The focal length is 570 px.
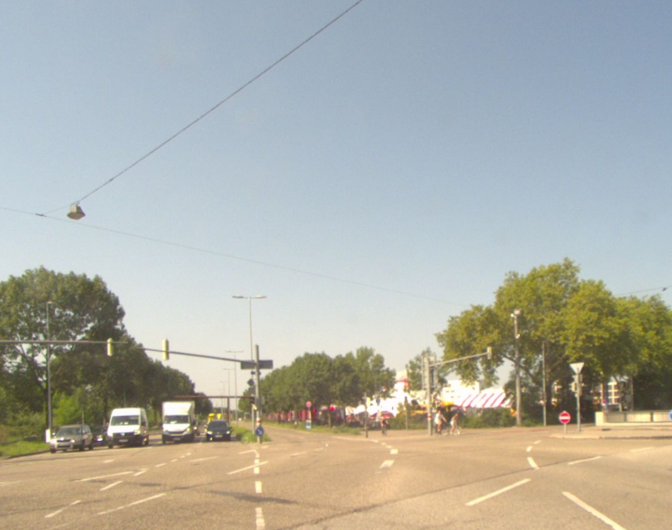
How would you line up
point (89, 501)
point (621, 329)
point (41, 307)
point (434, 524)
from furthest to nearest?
point (621, 329) > point (41, 307) > point (89, 501) > point (434, 524)

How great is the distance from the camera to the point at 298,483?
36.3ft

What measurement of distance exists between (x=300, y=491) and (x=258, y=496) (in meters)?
0.81

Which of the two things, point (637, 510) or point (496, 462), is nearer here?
point (637, 510)

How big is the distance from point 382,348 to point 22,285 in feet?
128

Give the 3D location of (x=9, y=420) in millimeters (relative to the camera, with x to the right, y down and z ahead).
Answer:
(-26815, 12674, 46812)

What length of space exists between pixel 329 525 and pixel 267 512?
4.95 feet

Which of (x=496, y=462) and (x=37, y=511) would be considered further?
(x=496, y=462)

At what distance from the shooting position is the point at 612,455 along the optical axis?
16239 mm

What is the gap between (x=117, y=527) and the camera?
754 centimetres

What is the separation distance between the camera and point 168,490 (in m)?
11.0

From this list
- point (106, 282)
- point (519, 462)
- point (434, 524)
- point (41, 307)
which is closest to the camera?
point (434, 524)

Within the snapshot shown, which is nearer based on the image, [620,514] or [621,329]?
[620,514]

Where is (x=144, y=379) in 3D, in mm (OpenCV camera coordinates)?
(-26020, 15440, 77991)

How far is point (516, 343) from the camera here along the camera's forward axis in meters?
56.7

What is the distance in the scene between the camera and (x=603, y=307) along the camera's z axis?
54572mm

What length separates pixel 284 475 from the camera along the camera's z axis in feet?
41.3

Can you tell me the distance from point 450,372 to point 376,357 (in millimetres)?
13474

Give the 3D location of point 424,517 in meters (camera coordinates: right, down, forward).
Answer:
(1.29, 3.55, 7.62)

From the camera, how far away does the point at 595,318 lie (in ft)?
174

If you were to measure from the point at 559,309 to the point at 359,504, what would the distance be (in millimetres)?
58445

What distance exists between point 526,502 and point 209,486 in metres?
6.35

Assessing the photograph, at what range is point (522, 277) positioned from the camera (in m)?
63.0
